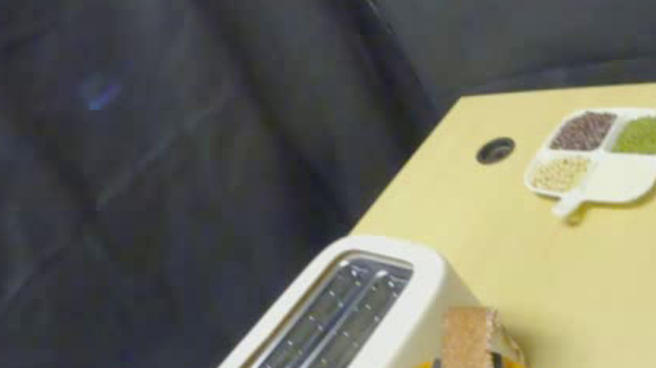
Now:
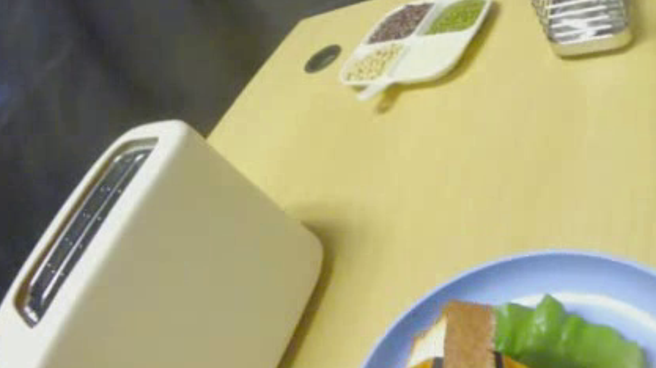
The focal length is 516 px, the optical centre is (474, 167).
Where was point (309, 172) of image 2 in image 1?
[497, 275]
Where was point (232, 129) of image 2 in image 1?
[398, 210]
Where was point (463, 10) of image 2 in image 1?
[649, 130]
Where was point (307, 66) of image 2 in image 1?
[479, 156]
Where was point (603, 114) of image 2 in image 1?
out of view
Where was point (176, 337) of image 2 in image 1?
out of view
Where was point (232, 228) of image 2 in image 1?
hidden
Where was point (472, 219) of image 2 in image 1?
out of view
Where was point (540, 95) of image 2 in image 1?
out of view
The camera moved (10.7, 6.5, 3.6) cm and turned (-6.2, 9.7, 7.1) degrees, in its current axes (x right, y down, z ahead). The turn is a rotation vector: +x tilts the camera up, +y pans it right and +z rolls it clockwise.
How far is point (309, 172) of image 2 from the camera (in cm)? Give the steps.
Same point in image 1: (497, 275)
Lens distortion: too large to triangulate
Depth by eye ~ 47.6 cm
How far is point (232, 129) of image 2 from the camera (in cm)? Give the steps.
Same point in image 1: (398, 210)
Lens distortion: too large to triangulate
Depth by eye ~ 61.2 cm
